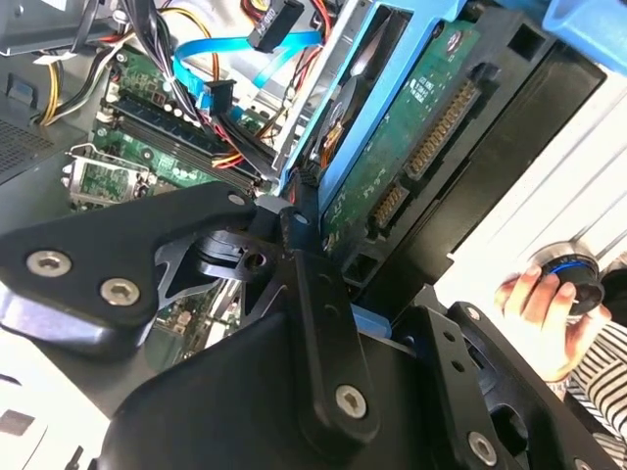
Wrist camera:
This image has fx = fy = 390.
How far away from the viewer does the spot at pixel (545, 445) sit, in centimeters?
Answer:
8.1 cm.
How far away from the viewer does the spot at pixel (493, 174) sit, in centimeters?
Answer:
9.8 cm.
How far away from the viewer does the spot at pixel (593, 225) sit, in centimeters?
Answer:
40.6 cm.
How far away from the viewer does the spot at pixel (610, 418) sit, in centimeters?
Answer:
66.2 cm.
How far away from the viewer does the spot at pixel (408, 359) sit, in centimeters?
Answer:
8.9 cm.
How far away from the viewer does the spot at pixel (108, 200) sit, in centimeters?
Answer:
37.8 cm.
